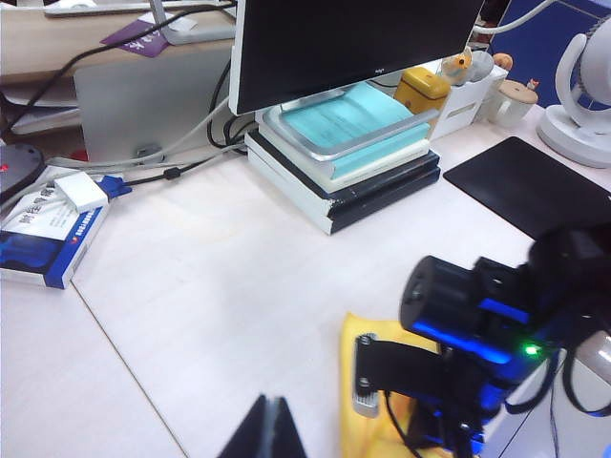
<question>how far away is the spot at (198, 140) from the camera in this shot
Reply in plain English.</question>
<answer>The spot at (198, 140) is at a depth of 28.3 in.</answer>
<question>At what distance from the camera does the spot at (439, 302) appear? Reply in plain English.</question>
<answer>In this image, the depth of the spot at (439, 302) is roughly 12.3 in.</answer>
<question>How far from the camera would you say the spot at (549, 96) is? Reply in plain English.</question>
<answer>In this image, the depth of the spot at (549, 96) is roughly 87.8 in.</answer>
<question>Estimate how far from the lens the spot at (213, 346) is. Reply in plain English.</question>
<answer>The depth of the spot at (213, 346) is 19.1 in.</answer>
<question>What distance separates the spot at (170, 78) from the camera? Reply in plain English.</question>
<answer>The camera sees the spot at (170, 78) at a depth of 24.5 in.</answer>
